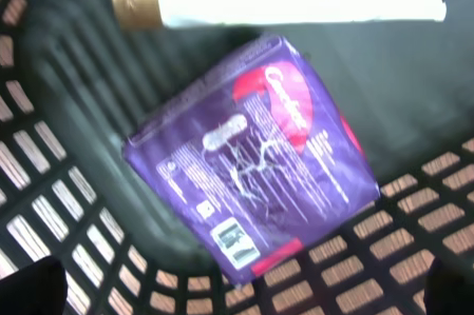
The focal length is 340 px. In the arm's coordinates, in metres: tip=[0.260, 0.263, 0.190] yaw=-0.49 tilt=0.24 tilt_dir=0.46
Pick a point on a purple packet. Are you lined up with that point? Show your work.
Purple packet: at (244, 153)
Spot straight below the gripper: (211, 161)
Error right in the image ≈ 0.020 m
Error up in the image ≈ 0.005 m
Image right, in the arm's axes = (cos(yaw), sin(yaw)) = (cos(-0.49), sin(-0.49)) = (0.882, -0.471)
Image up, in the arm's axes = (-sin(yaw), cos(yaw)) = (0.471, 0.882)
Move = error right · image right + error up · image up = 0.020 · (0.882, -0.471) + 0.005 · (0.471, 0.882) = (0.020, -0.005) m
Target = tip + move = (0.260, 0.263) + (0.020, -0.005) = (0.280, 0.258) m
Length of the move = √(0.020² + (-0.005)²) = 0.021 m
Lined up (within 0.02 m)? 0.021 ≥ 0.02, so no
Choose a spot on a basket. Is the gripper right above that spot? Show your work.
Basket: at (31, 84)
Spot straight below the gripper: (211, 161)
Error right in the image ≈ -0.115 m
Error up in the image ≈ 0.043 m
Image right, in the arm's axes = (cos(yaw), sin(yaw)) = (cos(-0.49), sin(-0.49)) = (0.882, -0.471)
Image up, in the arm's axes = (-sin(yaw), cos(yaw)) = (0.471, 0.882)
Move = error right · image right + error up · image up = -0.115 · (0.882, -0.471) + 0.043 · (0.471, 0.882) = (-0.081, 0.092) m
Target = tip + move = (0.260, 0.263) + (-0.081, 0.092) = (0.179, 0.355) m
Length of the move = √((-0.081)² + 0.092²) = 0.123 m
Lined up (within 0.02 m)? 0.123 ≥ 0.02, so no
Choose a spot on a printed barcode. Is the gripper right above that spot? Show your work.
Printed barcode: at (234, 242)
Spot straight below the gripper: (211, 161)
Error right in the image ≈ 0.013 m
Error up in the image ≈ -0.053 m
Image right, in the arm's axes = (cos(yaw), sin(yaw)) = (cos(-0.49), sin(-0.49)) = (0.882, -0.471)
Image up, in the arm's axes = (-sin(yaw), cos(yaw)) = (0.471, 0.882)
Move = error right · image right + error up · image up = 0.013 · (0.882, -0.471) + (-0.053) · (0.471, 0.882) = (-0.013, -0.053) m
Target = tip + move = (0.260, 0.263) + (-0.013, -0.053) = (0.247, 0.210) m
Length of the move = √((-0.013)² + (-0.053)²) = 0.055 m
Lined up (within 0.02 m)? 0.055 ≥ 0.02, so no
